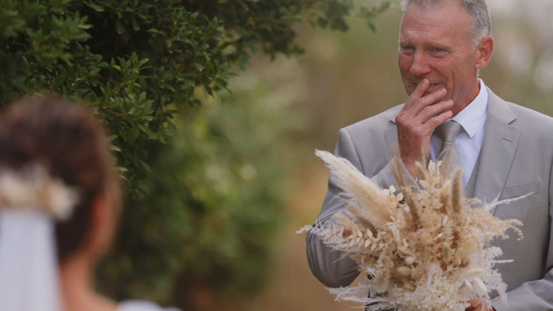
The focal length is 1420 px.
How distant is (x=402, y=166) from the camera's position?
5.50m

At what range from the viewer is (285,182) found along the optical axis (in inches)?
961

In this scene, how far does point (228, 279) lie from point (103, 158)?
709 inches

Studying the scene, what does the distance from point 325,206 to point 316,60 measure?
95.3ft

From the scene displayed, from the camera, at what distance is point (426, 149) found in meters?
6.17

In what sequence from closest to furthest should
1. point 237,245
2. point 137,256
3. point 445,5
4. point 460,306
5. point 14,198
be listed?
1. point 14,198
2. point 460,306
3. point 445,5
4. point 137,256
5. point 237,245

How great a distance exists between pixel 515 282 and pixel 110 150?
1870 mm

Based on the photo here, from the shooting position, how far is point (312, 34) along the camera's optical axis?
110ft

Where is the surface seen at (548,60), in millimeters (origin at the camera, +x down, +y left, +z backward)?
(-1541, -4404, -22999)

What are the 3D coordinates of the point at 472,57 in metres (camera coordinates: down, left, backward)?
(-0.47, -0.94, -6.81)

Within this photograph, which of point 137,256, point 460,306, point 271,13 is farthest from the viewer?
point 137,256

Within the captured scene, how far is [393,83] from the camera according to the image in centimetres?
3518

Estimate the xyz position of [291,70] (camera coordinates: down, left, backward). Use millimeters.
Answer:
(-1775, -308, -29761)

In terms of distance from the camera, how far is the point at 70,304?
11.9 ft

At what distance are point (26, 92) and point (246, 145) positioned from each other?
15.1 metres

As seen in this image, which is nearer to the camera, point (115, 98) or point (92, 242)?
point (92, 242)

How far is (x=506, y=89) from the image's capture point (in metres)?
24.8

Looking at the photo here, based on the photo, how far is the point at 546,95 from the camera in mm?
22840

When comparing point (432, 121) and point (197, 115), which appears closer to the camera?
point (432, 121)

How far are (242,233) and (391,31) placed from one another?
13.0 m

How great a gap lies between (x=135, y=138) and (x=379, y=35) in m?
28.6

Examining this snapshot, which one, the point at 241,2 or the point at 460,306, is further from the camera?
the point at 241,2

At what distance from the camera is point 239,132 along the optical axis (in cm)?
2098
